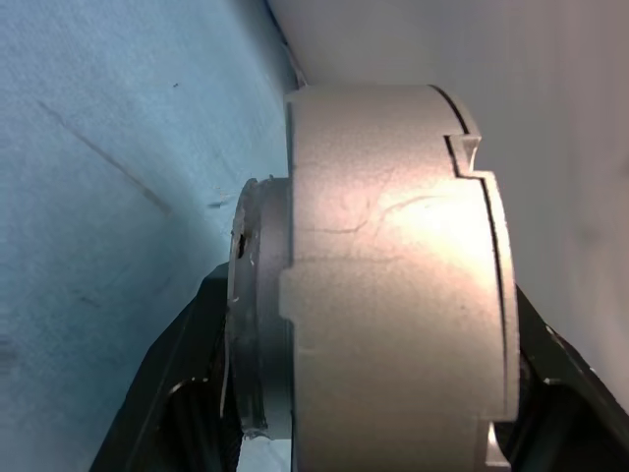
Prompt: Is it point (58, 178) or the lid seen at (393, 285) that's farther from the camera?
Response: point (58, 178)

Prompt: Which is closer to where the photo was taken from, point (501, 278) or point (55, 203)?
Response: point (501, 278)

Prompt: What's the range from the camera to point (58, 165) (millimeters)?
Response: 103

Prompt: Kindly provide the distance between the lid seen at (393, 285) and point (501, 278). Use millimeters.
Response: 18

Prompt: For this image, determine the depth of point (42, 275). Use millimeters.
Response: 89

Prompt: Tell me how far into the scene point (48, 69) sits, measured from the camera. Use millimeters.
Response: 111

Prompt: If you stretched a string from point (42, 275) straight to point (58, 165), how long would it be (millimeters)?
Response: 32

